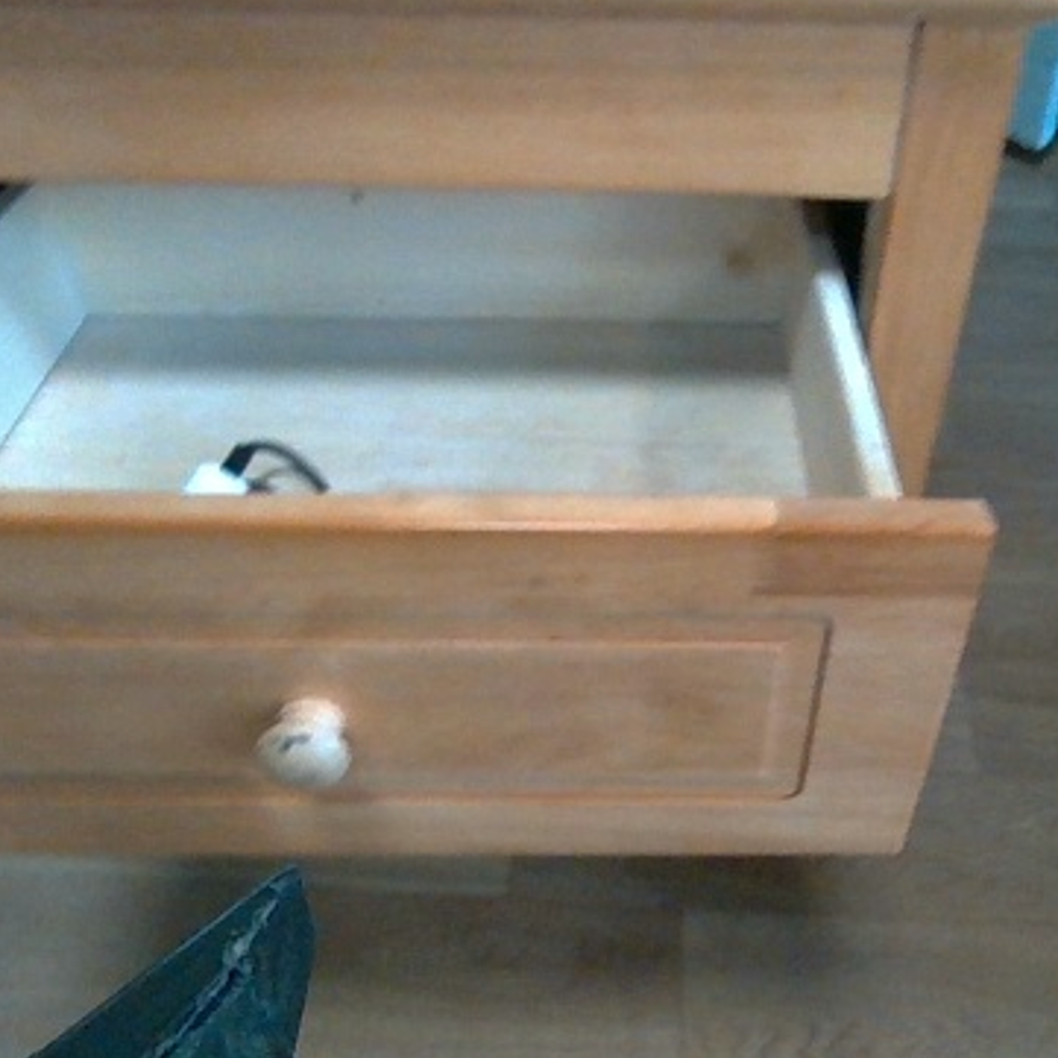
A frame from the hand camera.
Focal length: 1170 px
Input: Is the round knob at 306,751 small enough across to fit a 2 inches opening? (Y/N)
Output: Y
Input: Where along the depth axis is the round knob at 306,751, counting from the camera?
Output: The distance from the camera to the round knob at 306,751 is 316 millimetres.
